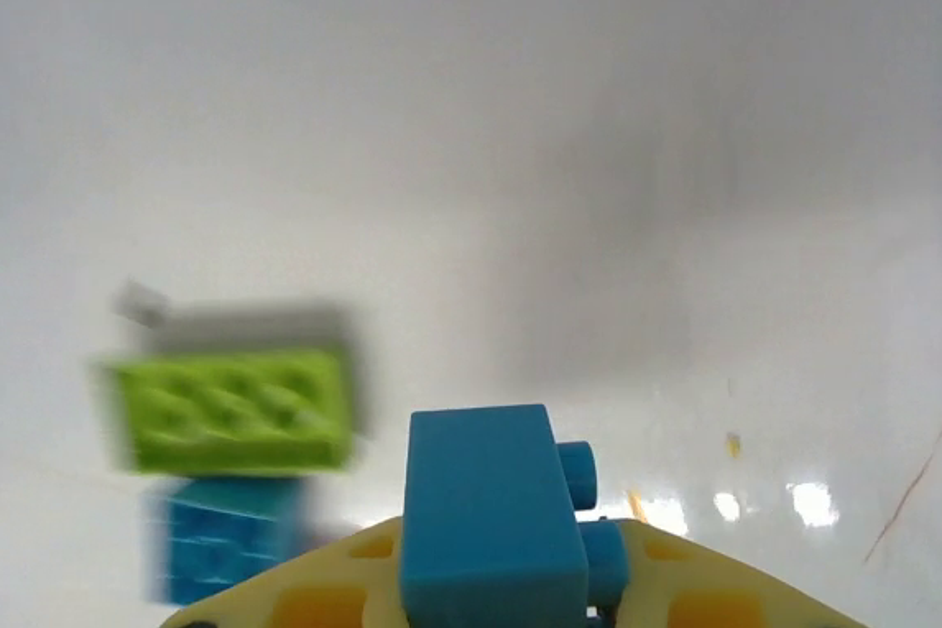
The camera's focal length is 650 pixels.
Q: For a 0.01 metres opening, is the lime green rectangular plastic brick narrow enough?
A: No
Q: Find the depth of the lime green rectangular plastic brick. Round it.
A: 0.16 metres
